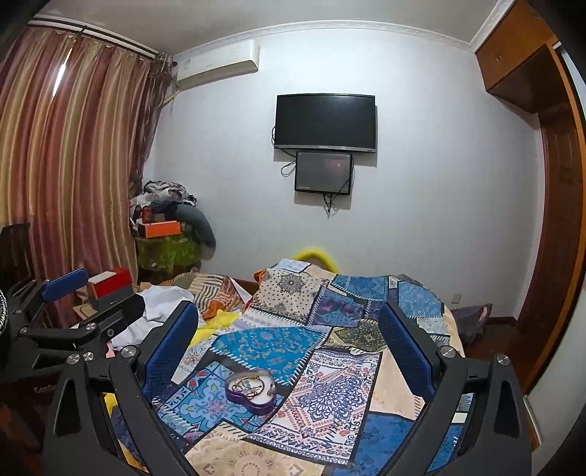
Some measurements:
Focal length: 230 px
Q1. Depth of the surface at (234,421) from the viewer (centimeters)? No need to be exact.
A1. roughly 30 centimeters

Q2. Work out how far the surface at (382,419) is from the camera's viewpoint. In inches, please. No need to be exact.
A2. roughly 11 inches

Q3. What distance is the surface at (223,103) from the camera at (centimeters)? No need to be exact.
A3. roughly 170 centimeters

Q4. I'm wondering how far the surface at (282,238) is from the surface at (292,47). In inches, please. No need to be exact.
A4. roughly 66 inches

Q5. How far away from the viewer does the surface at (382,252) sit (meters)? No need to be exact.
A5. roughly 1.58 meters

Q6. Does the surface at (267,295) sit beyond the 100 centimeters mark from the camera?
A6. no

